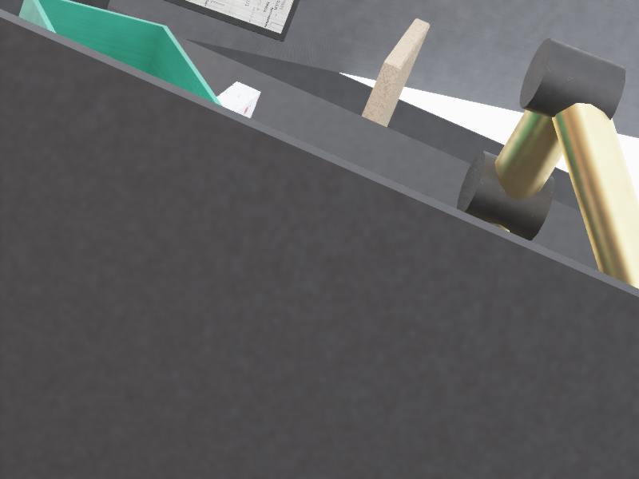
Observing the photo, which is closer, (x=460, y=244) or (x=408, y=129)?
(x=460, y=244)

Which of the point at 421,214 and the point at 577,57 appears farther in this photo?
the point at 577,57

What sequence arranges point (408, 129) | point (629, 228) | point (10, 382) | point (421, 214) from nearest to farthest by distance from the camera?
point (421, 214), point (10, 382), point (629, 228), point (408, 129)

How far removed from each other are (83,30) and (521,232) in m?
0.645

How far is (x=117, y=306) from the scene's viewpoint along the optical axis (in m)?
1.332

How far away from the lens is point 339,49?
20.900 ft

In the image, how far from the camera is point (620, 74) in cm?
185.6

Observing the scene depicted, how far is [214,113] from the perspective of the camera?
1.264 metres

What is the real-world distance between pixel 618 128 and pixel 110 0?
8.623ft

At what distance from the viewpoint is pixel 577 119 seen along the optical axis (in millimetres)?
1844

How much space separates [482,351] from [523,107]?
649 mm

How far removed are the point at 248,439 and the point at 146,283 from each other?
6.31 inches

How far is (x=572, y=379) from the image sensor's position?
4.189ft

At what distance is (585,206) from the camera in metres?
1.843

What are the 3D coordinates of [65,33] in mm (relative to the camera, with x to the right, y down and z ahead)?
(-339, -276, 2110)

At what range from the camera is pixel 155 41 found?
85.00 inches

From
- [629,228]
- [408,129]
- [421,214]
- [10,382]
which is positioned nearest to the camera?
[421,214]

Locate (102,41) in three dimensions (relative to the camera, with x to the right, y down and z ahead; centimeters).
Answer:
(-29.3, -26.8, 213.3)

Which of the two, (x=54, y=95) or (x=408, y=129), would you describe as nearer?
(x=54, y=95)

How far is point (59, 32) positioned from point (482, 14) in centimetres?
465.7

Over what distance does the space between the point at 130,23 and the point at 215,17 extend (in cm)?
32.2

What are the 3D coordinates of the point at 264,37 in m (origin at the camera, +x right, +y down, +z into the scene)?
(-0.215, -0.791, 6.187)

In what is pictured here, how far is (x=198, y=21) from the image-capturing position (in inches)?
237.02
